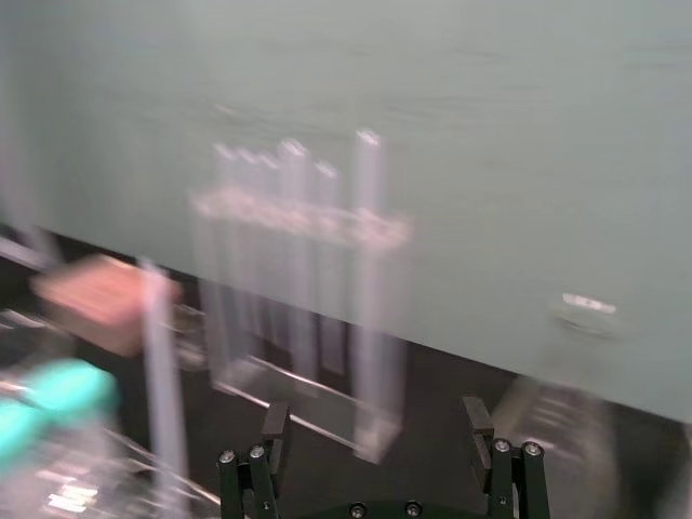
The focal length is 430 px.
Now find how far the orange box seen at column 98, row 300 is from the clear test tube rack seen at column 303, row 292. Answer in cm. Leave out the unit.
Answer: 26.1
